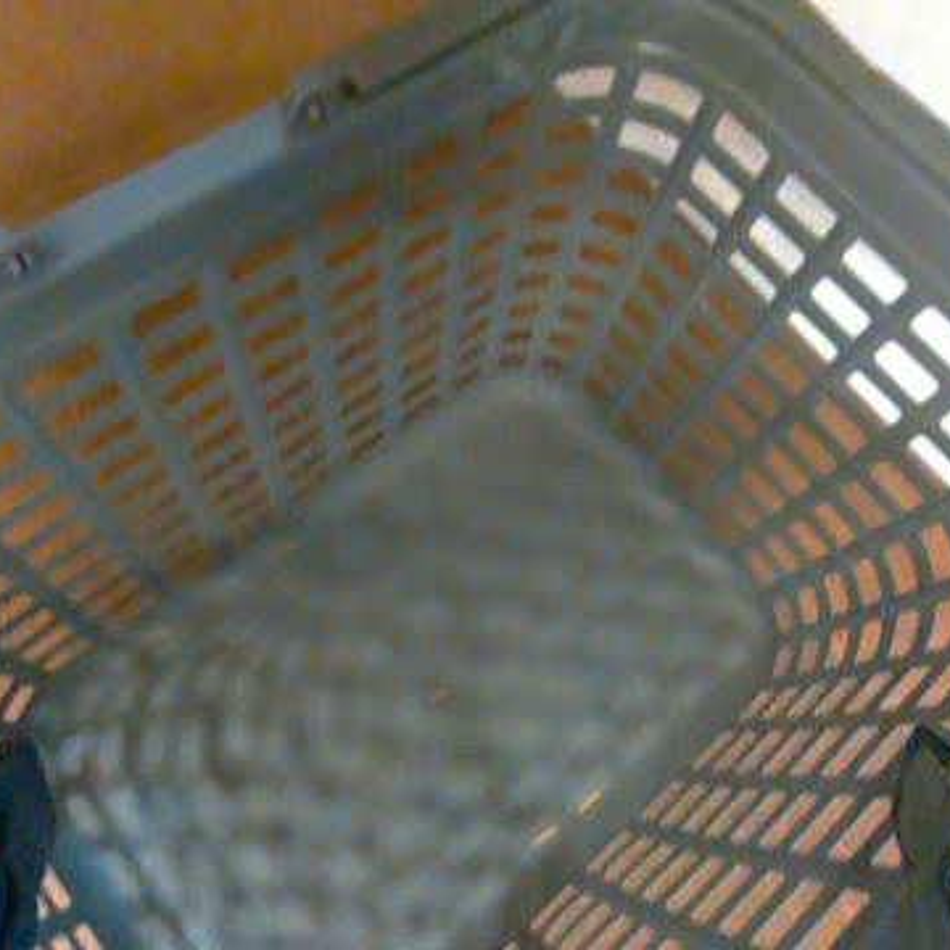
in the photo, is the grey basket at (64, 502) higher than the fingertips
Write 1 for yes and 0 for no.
1
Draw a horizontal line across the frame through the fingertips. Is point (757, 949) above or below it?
below
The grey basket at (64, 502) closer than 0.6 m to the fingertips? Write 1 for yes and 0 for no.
1
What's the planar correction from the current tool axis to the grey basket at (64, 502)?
left: 0.155 m; down: 0.076 m
